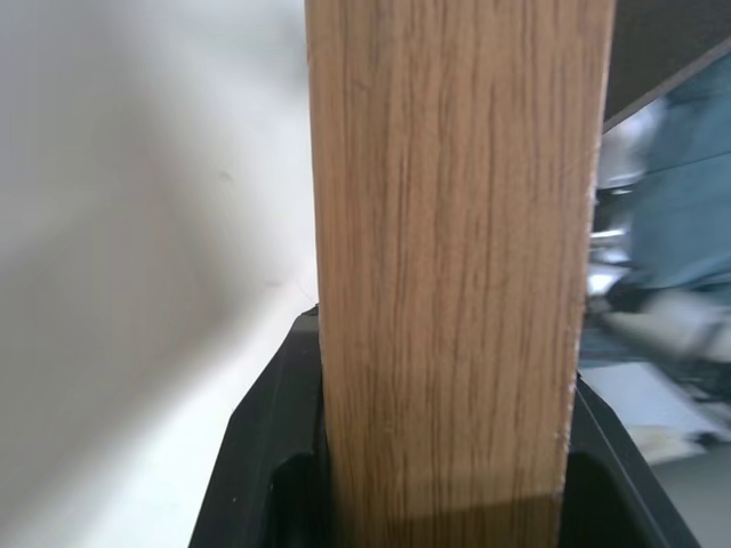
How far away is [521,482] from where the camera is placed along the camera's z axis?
0.059m

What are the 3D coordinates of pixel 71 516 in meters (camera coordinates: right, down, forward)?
(-0.068, 0.056, 0.103)

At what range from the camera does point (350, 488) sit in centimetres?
6.0

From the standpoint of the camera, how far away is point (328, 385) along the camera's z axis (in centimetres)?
6.0

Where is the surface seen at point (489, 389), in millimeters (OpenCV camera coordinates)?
(16, 15, 58)

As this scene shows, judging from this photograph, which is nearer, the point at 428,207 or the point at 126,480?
the point at 428,207

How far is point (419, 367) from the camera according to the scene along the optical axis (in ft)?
0.189

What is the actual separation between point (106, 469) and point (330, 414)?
85mm

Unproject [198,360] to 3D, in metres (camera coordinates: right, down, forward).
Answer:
(-0.055, 0.028, 0.149)

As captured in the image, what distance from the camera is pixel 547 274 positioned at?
5.7 centimetres

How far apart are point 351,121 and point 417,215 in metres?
0.014

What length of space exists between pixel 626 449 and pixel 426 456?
2.9 cm

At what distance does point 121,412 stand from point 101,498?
2.1cm

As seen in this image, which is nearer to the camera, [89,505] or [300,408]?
[300,408]

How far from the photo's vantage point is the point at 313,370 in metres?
0.071

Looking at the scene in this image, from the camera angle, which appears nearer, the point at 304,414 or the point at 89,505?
the point at 304,414

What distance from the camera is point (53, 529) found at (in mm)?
99

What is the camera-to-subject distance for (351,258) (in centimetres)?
5.7

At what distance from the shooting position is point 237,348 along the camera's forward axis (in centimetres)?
16.7
